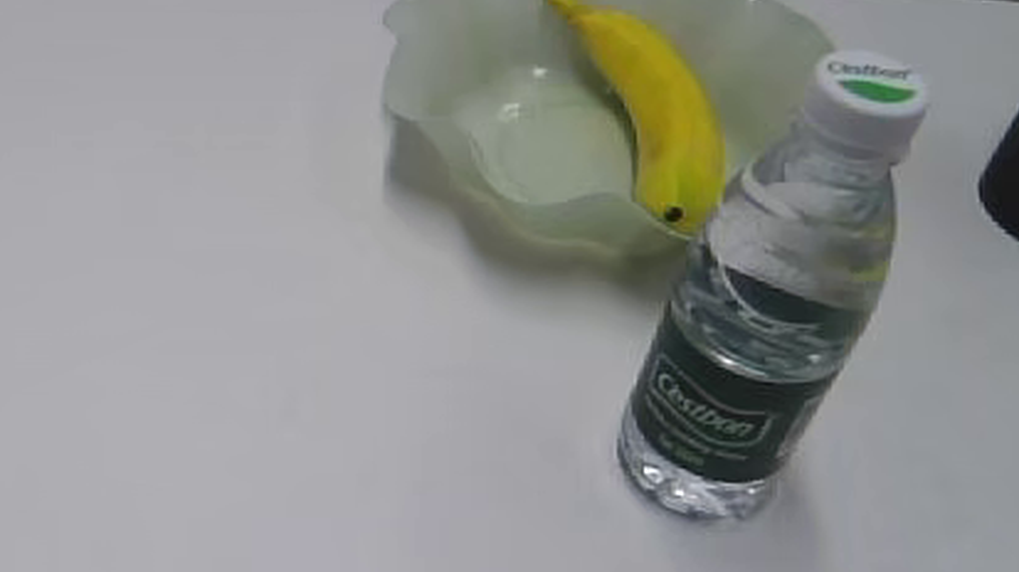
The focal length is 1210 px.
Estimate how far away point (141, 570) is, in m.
0.41
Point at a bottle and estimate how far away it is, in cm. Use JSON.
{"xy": [761, 302], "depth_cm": 36.4}
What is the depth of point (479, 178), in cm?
50.9
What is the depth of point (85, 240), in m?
0.51
